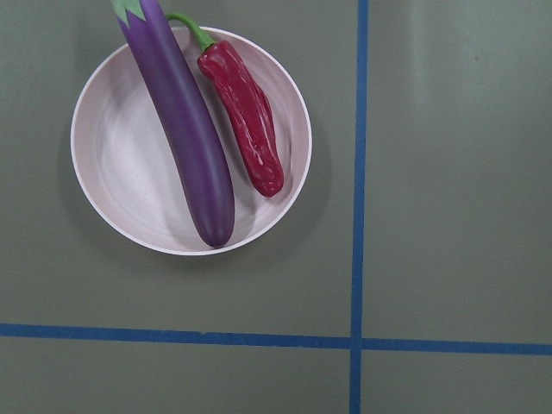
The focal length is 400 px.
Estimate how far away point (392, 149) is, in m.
0.38
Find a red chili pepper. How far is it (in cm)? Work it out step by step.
Position in the image: (244, 99)
Edge pixels: (203, 31), (282, 185)
Size in the image = √((282 − 203)² + (185 − 31)²) = 173 px
Real size ≈ 14.9 cm
Depth = focal length × real size ÷ size in the image = 400 × 14.9 ÷ 173 = 34.5 cm
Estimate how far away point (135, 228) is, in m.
0.33
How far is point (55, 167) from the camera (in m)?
0.35
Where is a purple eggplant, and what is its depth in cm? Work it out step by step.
Position in the image: (175, 94)
Edge pixels: (162, 124), (206, 108)
Size in the image = √((206 − 162)² + (124 − 108)²) = 47 px
Real size ≈ 3.8 cm
Depth = focal length × real size ÷ size in the image = 400 × 3.8 ÷ 47 = 32.3 cm
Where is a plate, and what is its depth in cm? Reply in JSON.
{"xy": [123, 163], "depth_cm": 35.0}
